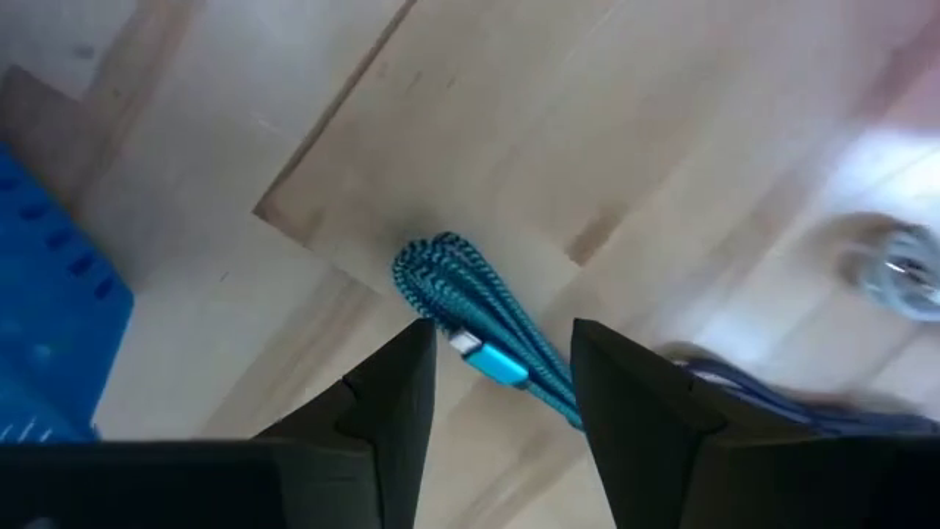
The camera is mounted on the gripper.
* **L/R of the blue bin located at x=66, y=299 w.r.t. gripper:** left
